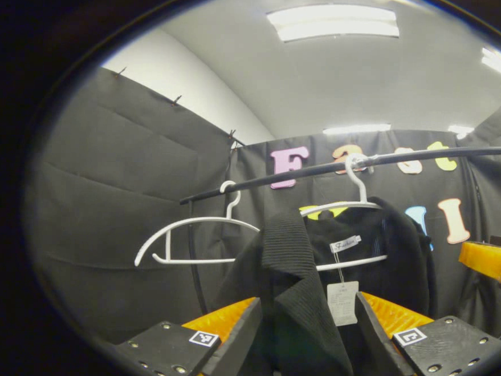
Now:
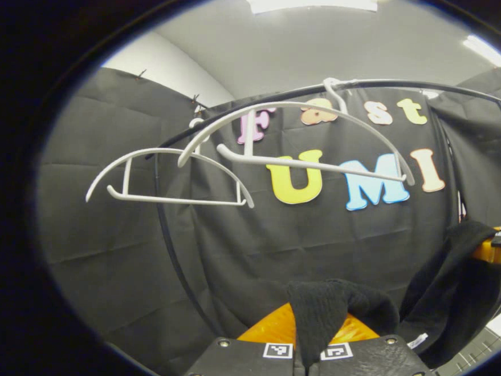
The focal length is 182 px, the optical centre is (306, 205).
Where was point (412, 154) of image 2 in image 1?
[440, 205]
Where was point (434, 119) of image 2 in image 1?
[464, 163]
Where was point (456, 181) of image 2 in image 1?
[482, 228]
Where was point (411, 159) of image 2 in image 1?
[438, 210]
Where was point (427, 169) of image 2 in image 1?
[453, 220]
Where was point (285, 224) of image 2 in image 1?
hidden
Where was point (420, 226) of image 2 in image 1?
[440, 277]
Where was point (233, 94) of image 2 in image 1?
[270, 130]
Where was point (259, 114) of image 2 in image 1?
[292, 159]
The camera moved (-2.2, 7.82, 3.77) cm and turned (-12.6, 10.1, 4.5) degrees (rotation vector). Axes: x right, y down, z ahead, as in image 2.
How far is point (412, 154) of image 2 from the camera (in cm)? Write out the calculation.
Same point in image 1: (440, 205)
Lens distortion: too large to triangulate
Depth ≈ 89.3 cm
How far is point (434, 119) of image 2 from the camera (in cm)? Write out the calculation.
Same point in image 1: (464, 163)
Lens distortion: too large to triangulate
Depth ≈ 86.5 cm
